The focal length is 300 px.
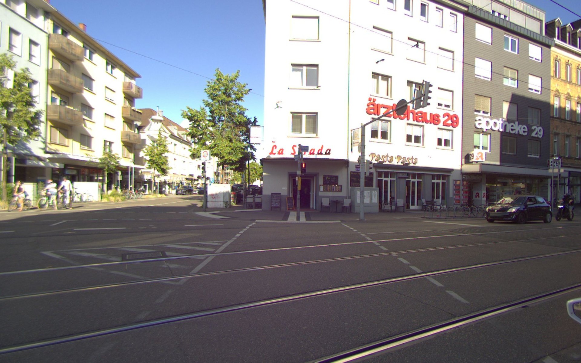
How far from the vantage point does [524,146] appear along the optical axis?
28861mm

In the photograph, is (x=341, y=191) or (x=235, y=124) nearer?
(x=341, y=191)

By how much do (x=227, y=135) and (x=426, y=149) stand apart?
51.2 ft

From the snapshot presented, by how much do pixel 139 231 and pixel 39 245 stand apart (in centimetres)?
265

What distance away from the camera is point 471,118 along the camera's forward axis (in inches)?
995

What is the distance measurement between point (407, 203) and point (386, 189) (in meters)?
2.70

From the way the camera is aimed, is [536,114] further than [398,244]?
Yes

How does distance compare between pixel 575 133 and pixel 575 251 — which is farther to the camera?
pixel 575 133

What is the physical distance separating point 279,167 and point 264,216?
483 centimetres

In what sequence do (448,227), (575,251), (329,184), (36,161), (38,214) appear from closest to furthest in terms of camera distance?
1. (575,251)
2. (448,227)
3. (38,214)
4. (329,184)
5. (36,161)

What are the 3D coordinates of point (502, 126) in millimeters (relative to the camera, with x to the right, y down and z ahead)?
(19148, -4990, 27190)

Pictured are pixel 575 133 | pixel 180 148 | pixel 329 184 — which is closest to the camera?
pixel 329 184

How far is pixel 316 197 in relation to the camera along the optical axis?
1967 cm

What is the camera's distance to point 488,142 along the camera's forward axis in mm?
26471

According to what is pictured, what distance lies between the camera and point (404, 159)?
72.7 feet

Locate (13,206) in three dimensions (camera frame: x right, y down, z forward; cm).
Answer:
(-1586, 126, 1693)

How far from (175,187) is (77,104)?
76.4ft

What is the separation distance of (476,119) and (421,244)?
2217 cm

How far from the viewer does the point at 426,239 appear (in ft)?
29.2

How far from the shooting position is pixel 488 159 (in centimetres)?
2628

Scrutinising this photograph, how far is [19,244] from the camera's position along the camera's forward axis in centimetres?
700

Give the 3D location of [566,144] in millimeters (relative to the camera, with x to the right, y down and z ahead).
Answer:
(29765, -4053, 32333)

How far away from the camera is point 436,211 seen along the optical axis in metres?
21.1
